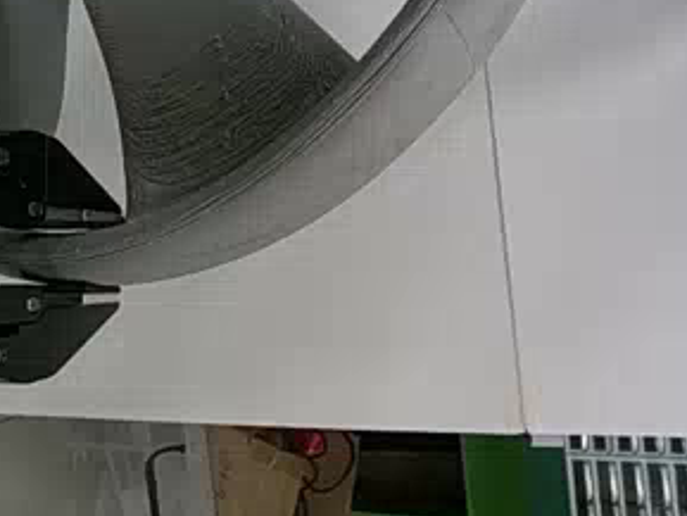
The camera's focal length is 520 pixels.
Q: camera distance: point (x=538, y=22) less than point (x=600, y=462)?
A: Yes.
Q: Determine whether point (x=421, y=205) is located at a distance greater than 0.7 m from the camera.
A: No.
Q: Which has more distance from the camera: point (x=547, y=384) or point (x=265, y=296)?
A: Point (x=265, y=296).
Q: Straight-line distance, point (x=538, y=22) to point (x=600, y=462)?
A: 0.927 m.
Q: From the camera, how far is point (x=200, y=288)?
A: 0.438 m.
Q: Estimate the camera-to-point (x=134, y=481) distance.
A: 0.877 m.
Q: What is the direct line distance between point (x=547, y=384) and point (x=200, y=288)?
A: 0.281 m.
